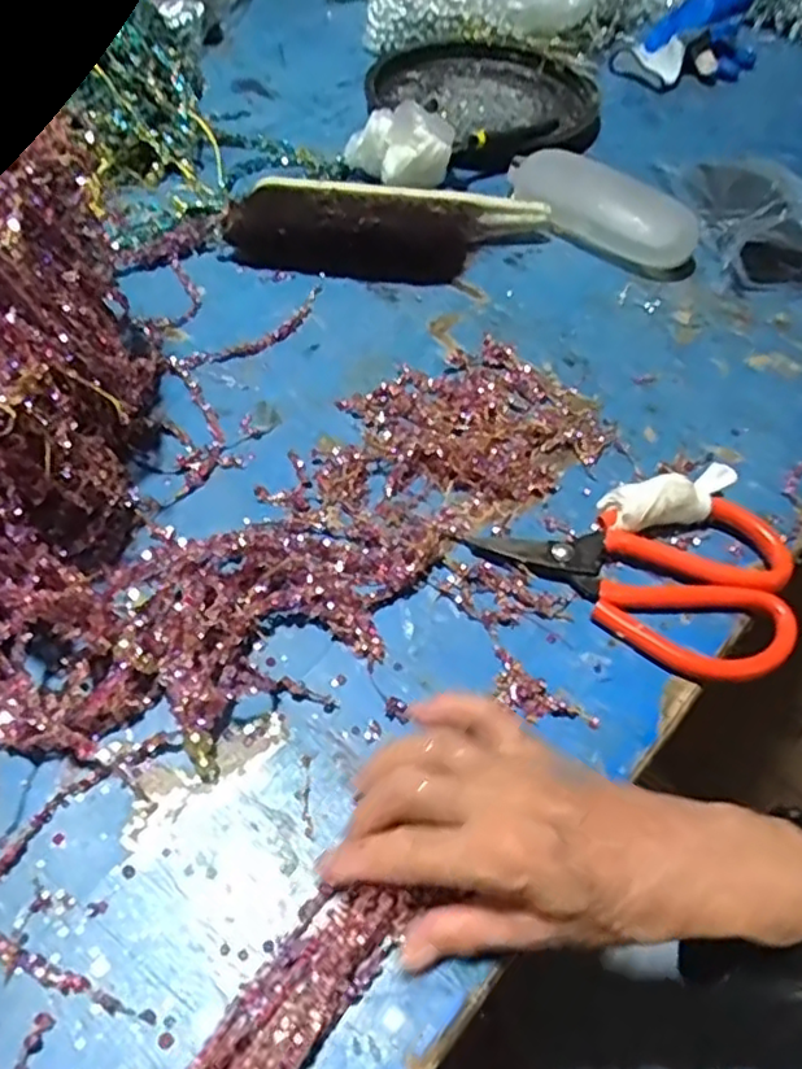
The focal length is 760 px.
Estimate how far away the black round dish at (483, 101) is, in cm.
75.7
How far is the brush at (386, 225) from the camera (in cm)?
58.9
